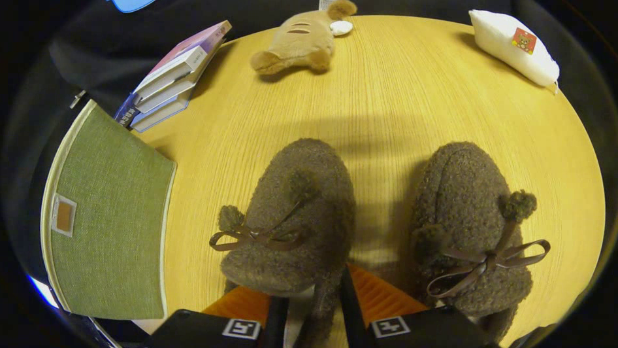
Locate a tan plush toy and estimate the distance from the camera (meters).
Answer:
(301,39), 0.250 meters

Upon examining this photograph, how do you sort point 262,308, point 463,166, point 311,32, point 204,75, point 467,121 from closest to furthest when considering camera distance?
point 262,308, point 463,166, point 467,121, point 311,32, point 204,75

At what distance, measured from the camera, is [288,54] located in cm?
25.6

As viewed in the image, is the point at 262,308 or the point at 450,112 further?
the point at 450,112

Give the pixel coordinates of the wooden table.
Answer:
(416, 100)

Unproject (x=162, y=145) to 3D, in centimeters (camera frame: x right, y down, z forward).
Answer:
(-27.1, -6.4, 32.7)

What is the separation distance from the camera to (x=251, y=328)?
0.196 ft

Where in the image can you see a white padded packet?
(513, 45)

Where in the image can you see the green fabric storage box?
(108,218)

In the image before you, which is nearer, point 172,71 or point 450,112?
point 450,112

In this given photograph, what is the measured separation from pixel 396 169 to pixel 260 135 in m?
0.165

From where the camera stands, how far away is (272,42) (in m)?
0.268

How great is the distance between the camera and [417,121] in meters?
0.204

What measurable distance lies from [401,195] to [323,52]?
0.798ft

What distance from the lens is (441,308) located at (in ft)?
0.193

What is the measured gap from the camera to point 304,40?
250 millimetres

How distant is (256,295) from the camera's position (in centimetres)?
9.5

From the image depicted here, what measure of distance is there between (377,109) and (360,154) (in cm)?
7.1

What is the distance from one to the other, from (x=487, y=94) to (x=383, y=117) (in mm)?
168

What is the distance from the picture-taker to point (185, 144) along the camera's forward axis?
304 millimetres

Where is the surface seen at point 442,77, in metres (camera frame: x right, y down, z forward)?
(0.180, -0.153, 0.224)
